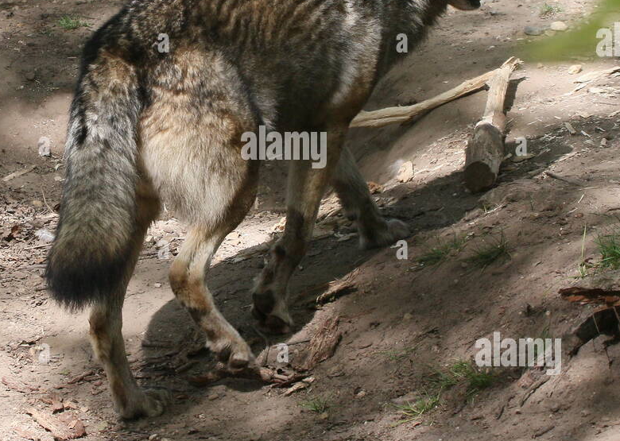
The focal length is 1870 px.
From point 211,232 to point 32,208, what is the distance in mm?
5199

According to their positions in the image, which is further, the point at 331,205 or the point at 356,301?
the point at 331,205

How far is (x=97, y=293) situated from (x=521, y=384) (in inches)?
78.7

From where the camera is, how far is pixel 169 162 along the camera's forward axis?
957cm

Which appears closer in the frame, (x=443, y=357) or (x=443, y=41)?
(x=443, y=357)

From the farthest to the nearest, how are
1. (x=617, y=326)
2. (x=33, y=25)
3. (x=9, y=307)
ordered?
1. (x=33, y=25)
2. (x=9, y=307)
3. (x=617, y=326)

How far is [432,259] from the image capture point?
36.4ft

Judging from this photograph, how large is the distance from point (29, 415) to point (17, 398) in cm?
31

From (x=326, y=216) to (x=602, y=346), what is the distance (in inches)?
238

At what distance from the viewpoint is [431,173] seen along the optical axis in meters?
13.6

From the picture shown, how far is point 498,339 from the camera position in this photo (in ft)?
30.3

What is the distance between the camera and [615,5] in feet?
11.6

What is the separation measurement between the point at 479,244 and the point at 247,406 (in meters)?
1.67

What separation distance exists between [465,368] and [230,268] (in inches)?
169

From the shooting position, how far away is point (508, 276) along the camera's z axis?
1000 cm

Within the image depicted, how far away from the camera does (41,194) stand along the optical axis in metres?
15.3

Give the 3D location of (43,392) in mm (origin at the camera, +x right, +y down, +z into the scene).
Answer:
(-1502, 972, 10548)

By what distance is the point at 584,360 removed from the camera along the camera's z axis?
27.5 ft

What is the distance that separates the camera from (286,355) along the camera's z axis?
10751mm

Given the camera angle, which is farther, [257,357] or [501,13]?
[501,13]

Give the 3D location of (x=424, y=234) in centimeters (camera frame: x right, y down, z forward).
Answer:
(73, 9, 1195)

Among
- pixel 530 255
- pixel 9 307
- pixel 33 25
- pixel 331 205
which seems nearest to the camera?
pixel 530 255

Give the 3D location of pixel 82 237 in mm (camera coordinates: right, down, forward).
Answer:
(-1052, 77, 8638)
